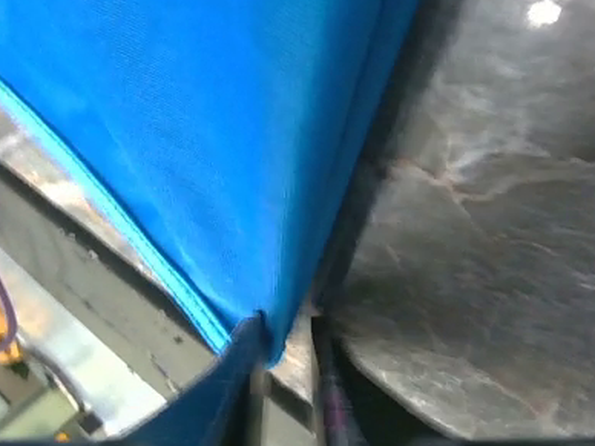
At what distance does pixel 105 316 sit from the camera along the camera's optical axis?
319mm

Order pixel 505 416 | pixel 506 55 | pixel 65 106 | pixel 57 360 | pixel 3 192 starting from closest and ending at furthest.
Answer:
pixel 506 55 → pixel 505 416 → pixel 65 106 → pixel 3 192 → pixel 57 360

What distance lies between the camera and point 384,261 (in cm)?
11.4

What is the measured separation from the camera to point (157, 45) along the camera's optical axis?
11.7 cm

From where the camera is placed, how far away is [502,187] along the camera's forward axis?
8.4 centimetres

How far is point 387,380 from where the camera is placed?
0.472 ft

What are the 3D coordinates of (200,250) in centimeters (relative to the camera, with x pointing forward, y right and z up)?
(15.9, -2.6, -0.7)

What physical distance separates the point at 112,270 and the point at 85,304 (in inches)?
3.37

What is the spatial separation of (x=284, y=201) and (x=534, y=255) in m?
0.045

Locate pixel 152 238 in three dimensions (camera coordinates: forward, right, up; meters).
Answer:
(0.182, -0.044, -0.005)

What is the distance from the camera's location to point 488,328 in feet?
0.343

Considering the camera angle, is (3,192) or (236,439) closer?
(236,439)

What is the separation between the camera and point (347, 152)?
9.8 cm

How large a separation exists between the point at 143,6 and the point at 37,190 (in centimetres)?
19.4

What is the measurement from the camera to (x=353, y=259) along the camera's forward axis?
12.1 cm

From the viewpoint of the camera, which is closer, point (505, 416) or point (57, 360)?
point (505, 416)

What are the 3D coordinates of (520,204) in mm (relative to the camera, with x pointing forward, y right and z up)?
(83, 31, 2)

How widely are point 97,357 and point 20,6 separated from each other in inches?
13.48

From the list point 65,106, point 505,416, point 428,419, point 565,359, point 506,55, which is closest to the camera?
point 506,55

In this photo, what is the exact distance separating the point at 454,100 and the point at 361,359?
0.083m

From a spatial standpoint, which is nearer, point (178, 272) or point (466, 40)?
point (466, 40)

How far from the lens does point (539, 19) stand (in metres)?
0.066
